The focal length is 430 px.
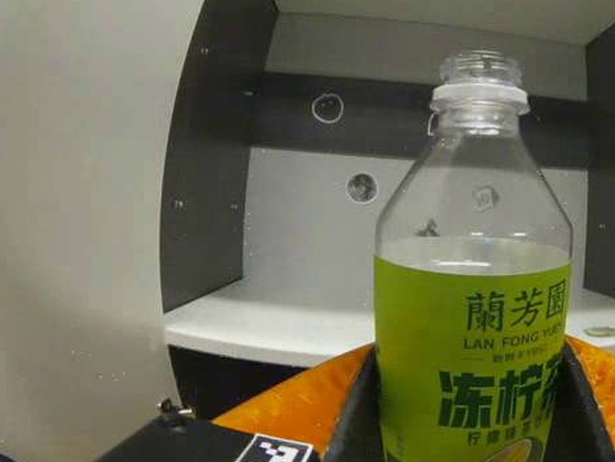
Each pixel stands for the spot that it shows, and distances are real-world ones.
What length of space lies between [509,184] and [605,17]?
1.669ft

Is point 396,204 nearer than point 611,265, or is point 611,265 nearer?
point 396,204

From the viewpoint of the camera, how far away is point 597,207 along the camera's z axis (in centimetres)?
46.5

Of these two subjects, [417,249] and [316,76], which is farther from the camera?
[316,76]

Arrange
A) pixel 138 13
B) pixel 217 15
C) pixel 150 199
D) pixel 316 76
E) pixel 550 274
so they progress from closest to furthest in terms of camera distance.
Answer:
pixel 550 274 < pixel 138 13 < pixel 150 199 < pixel 217 15 < pixel 316 76

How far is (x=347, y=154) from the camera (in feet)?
1.75

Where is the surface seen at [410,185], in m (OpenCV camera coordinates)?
(0.029, -0.014, 0.114)

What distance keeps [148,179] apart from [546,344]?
263 millimetres

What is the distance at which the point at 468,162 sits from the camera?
10.4 centimetres

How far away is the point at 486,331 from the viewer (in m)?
0.10

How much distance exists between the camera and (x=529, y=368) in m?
0.10

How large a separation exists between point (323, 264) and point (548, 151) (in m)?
0.35

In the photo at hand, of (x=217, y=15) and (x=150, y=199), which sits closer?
(x=150, y=199)

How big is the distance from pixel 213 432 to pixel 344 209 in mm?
465

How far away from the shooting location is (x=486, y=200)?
9.9 centimetres

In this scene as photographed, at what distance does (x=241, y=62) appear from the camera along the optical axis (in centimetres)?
45.5

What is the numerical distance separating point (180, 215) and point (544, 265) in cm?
32.4

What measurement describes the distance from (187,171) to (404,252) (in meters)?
0.30

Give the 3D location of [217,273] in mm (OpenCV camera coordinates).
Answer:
(-106, 56, 481)

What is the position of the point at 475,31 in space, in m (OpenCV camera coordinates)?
(0.218, -0.314, 0.489)

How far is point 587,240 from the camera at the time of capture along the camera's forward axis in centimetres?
49.3

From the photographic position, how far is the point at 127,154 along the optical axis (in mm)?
251

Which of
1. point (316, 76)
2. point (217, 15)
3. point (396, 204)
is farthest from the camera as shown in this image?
point (316, 76)
